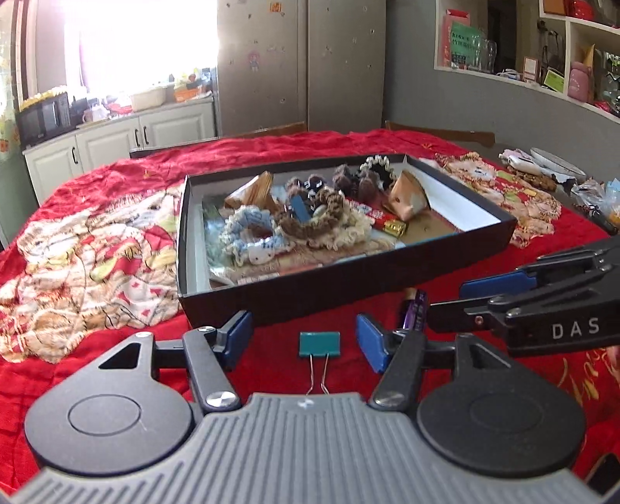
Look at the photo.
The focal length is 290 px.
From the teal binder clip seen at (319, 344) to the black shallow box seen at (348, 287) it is 1.9 in.
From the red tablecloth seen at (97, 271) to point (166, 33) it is 84.1 in.
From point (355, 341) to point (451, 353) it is 4.2 in.
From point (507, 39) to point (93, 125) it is 122.3 in.
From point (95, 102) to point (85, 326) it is 79.5 in.
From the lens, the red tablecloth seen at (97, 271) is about 9.3 in away.
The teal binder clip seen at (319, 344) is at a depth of 6.9 in.
